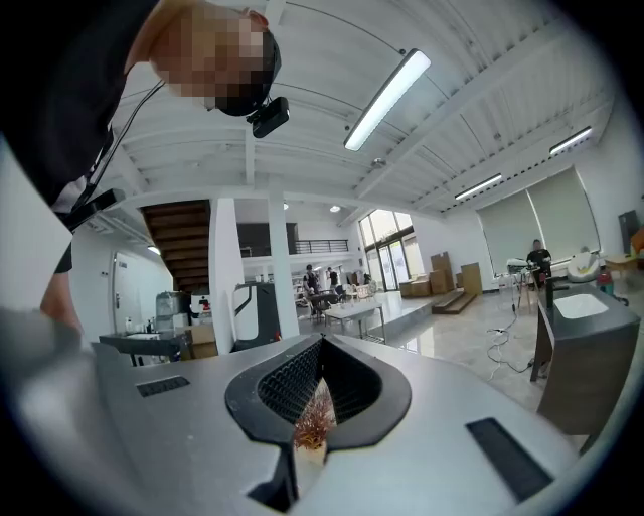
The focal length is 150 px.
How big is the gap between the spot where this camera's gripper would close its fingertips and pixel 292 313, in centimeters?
182.9

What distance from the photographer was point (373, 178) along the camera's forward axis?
219.5 centimetres

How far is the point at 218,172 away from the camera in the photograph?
5.574 feet

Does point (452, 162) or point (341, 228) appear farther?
point (341, 228)

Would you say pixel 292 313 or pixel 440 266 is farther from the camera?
pixel 440 266

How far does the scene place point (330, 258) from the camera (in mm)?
5666

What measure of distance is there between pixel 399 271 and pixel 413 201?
2.988 meters

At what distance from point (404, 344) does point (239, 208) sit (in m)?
6.577

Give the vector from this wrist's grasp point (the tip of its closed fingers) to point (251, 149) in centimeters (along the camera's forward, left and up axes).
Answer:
(121.6, 76.3, 123.8)

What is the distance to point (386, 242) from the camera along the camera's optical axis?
5642 mm

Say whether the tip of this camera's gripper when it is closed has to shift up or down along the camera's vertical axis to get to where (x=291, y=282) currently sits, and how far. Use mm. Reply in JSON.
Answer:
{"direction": "down", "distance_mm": 221}

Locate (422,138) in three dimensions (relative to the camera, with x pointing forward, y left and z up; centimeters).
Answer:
(133.9, -118.2, 146.4)

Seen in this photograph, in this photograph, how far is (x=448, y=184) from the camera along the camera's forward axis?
256.0 cm

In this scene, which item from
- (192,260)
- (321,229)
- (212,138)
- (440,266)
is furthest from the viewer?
(321,229)

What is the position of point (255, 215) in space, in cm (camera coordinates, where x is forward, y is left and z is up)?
(559.6, 269.7, 180.8)

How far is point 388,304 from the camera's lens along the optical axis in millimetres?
3996

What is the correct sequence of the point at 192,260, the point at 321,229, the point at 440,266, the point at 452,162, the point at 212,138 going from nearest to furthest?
the point at 212,138, the point at 452,162, the point at 192,260, the point at 440,266, the point at 321,229

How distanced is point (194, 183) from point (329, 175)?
1.987 m

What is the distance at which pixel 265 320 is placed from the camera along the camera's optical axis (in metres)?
2.012

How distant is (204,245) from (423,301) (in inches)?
200.13

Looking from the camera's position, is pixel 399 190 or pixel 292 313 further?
pixel 399 190

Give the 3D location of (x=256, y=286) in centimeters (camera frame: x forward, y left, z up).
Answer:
(208.4, 97.3, -37.4)

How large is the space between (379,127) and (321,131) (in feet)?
2.315

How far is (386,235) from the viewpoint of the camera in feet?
18.275

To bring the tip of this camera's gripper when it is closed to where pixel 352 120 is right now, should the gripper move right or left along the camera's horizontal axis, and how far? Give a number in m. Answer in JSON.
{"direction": "right", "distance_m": 0.331}

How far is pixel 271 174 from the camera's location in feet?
6.660

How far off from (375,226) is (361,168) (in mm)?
3946
